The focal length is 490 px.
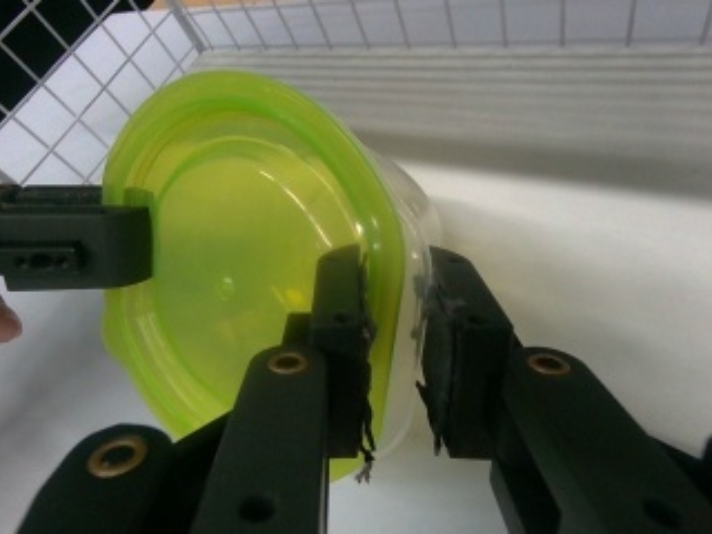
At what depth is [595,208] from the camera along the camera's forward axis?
6.71 inches

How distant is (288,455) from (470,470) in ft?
0.379

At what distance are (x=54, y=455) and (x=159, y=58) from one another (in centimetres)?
30.6

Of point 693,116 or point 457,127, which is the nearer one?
point 693,116

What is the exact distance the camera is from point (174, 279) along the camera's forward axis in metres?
0.147

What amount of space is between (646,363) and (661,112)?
100 mm

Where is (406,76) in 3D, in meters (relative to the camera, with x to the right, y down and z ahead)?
(0.025, -0.095, 0.243)

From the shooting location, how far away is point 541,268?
6.52 inches

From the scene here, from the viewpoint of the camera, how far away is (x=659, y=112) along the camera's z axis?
18.2 cm

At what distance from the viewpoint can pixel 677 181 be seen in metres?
0.165

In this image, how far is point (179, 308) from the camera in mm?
150

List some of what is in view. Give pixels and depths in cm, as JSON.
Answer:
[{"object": "tub", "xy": [228, 223], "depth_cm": 13.4}]

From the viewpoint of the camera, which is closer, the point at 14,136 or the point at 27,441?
the point at 27,441

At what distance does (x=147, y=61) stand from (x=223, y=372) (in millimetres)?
338

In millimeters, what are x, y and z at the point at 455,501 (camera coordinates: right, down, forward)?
(30, 72, 149)

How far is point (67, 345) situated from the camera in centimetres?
24.3

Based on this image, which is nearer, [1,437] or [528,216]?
[528,216]

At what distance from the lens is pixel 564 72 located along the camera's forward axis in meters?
0.209
